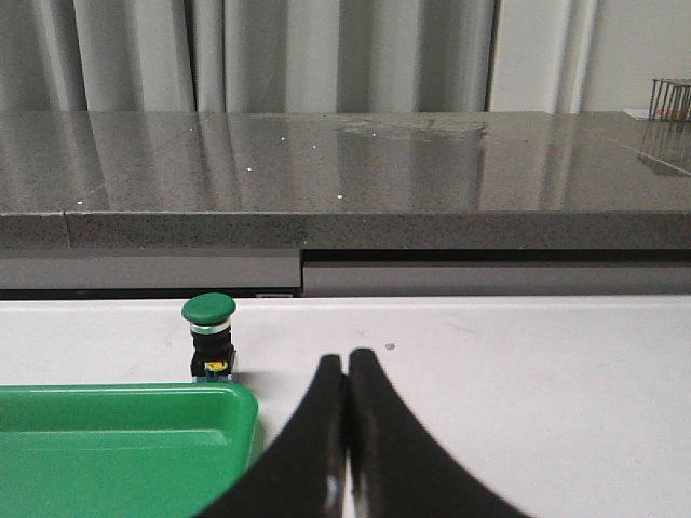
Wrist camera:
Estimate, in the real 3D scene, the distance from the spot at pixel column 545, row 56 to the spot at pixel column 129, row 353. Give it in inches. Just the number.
37.3

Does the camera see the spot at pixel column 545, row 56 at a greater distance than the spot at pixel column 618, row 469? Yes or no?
yes

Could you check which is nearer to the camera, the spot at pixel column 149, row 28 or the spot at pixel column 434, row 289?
spot at pixel column 434, row 289

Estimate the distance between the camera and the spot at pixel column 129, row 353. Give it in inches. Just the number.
18.6

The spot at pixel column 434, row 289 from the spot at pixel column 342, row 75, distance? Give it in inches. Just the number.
24.6

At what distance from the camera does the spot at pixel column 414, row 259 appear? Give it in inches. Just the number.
22.2

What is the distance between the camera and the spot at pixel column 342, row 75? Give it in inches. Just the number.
41.6

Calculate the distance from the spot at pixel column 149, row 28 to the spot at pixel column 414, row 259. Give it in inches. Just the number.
30.2

